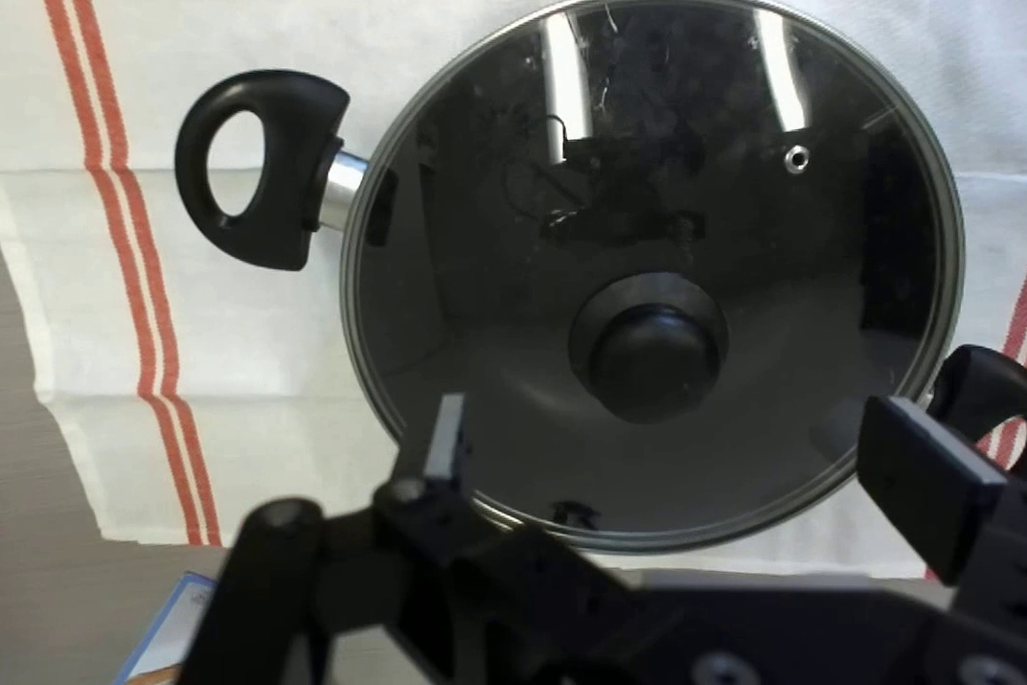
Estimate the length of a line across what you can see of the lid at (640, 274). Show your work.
True size ≈ 24.6 cm
Edge pixels: (343, 274), (961, 274)
Apparent size = 961 − 343 = 618 px
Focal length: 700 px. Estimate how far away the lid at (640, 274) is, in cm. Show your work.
Distance = focal length × true size ÷ apparent size = 700 × 24.6 ÷ 618 = 27.9 cm
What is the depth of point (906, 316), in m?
0.28
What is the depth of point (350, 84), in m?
0.36
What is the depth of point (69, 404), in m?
0.46
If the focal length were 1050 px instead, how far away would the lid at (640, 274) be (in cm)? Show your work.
Distance = focal length × true size ÷ apparent size = 1050 × 24.6 ÷ 618 = 41.8 cm
